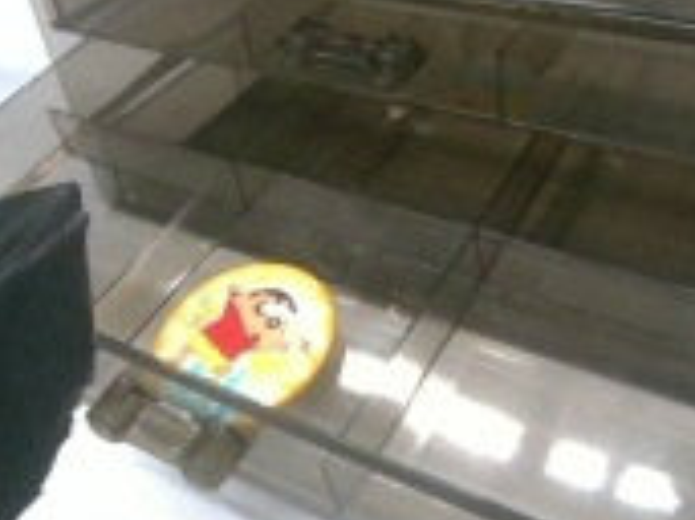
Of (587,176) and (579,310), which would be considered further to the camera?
(579,310)

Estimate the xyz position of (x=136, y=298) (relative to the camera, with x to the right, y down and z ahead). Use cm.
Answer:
(-6.2, 1.1, 27.0)

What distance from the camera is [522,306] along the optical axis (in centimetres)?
23.1

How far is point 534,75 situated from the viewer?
0.612 ft

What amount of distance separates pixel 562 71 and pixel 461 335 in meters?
0.091

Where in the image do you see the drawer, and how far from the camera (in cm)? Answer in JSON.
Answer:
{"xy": [237, 318], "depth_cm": 21.0}

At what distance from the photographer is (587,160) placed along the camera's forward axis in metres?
0.193

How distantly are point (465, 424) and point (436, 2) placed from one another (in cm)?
10.5

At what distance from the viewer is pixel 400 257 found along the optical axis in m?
0.240

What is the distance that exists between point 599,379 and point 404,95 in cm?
9.1

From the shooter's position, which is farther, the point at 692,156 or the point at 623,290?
the point at 623,290

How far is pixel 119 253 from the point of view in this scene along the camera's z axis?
29.0 cm

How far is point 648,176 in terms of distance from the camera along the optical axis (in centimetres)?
18.7

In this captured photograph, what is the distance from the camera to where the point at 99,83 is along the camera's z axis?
27.1cm

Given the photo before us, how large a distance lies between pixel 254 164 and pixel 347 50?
0.058 metres

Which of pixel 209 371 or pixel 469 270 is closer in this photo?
pixel 209 371

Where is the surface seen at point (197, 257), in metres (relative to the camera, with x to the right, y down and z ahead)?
(-0.045, -0.001, 0.274)

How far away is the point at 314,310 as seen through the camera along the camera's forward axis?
20.7 centimetres
